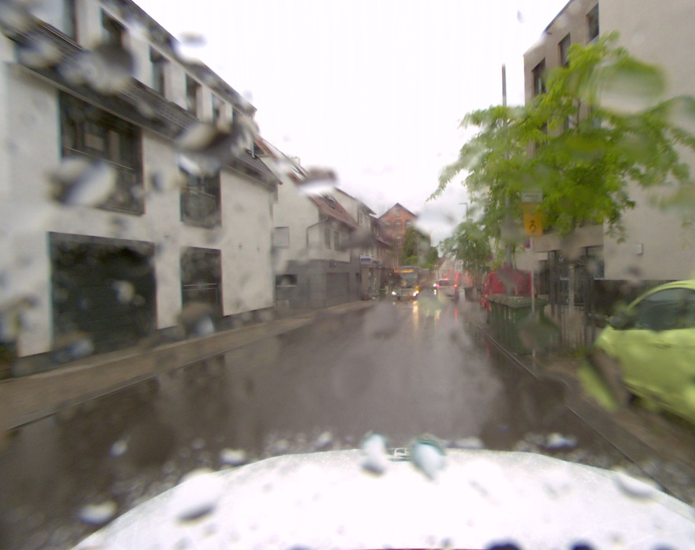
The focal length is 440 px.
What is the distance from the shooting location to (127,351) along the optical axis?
11248 millimetres

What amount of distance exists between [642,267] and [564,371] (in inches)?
280

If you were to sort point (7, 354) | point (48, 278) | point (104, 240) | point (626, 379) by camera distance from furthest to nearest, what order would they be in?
point (104, 240)
point (48, 278)
point (7, 354)
point (626, 379)

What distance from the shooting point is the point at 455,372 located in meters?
7.26

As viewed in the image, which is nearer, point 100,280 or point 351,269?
point 100,280

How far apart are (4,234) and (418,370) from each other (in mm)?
7554

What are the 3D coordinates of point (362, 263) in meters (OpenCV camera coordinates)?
(1.54, -1.05, 40.93)

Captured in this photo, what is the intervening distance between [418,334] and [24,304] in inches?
353

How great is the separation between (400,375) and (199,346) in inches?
255

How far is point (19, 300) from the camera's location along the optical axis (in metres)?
8.42

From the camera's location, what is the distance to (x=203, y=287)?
1453 cm

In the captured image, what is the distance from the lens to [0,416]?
5.97m

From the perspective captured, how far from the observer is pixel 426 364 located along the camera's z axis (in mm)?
8102

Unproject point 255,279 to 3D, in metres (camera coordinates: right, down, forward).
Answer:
(-3.51, 0.17, 17.84)

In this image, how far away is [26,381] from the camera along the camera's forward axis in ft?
26.5

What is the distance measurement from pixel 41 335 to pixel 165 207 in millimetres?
4767

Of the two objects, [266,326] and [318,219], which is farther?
[318,219]

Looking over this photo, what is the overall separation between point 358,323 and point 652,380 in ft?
43.5

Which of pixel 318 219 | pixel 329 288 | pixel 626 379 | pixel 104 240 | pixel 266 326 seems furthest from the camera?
pixel 329 288

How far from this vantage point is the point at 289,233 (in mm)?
27571

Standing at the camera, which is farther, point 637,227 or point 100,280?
point 637,227

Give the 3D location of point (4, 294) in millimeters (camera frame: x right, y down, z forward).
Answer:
(-5872, 343, 8411)

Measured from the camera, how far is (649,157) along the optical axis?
655cm
